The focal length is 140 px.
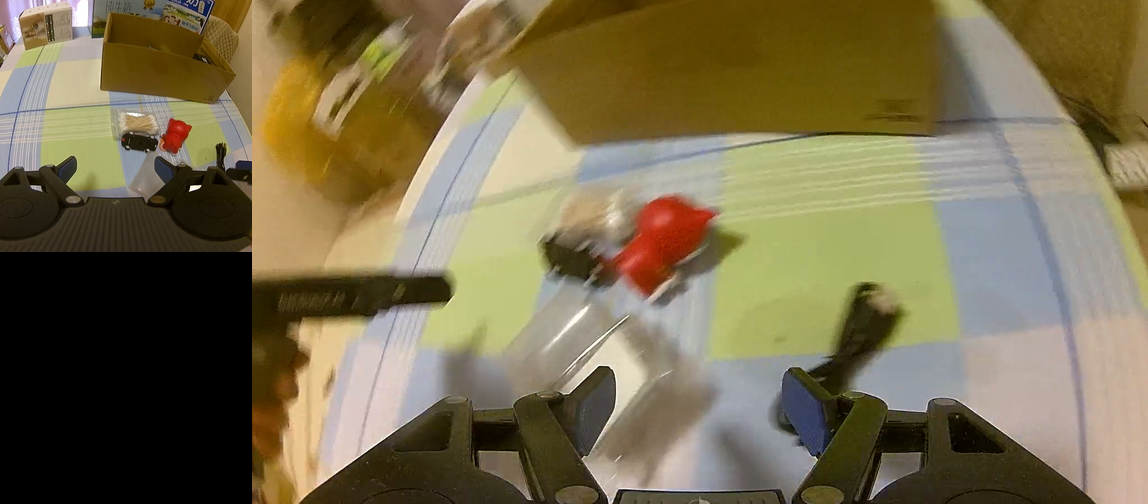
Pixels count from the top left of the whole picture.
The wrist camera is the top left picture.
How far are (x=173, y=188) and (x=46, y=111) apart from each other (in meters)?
0.287

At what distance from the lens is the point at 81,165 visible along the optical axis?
233 mm

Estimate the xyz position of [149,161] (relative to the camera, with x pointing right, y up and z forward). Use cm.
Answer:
(4.4, -6.5, 26.0)

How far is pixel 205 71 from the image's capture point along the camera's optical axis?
27.0cm

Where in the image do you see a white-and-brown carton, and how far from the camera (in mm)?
(46, 36), 364 mm

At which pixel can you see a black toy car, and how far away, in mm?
(139,142), 259 mm

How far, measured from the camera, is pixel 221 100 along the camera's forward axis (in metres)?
0.403

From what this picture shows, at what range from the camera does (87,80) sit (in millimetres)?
336

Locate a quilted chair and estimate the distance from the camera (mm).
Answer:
[220,34], 573 mm

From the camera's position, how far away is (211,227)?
38 millimetres

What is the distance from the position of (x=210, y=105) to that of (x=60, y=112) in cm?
40.1

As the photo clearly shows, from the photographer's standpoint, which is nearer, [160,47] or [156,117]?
[156,117]

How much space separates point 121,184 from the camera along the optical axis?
22.9 cm

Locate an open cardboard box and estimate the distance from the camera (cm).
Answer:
[158, 77], 29.2 cm

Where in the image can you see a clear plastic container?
[146, 180]

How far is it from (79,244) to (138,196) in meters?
0.207

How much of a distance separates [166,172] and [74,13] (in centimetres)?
145.9

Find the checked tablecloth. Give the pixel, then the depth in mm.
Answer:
(61, 126), 263 mm

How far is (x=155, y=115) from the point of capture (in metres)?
0.317

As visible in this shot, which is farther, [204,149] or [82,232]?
[204,149]

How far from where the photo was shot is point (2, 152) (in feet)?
0.669

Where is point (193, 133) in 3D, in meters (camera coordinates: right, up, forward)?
(0.157, -0.019, 0.310)

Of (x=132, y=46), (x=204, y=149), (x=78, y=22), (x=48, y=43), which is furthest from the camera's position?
(x=78, y=22)
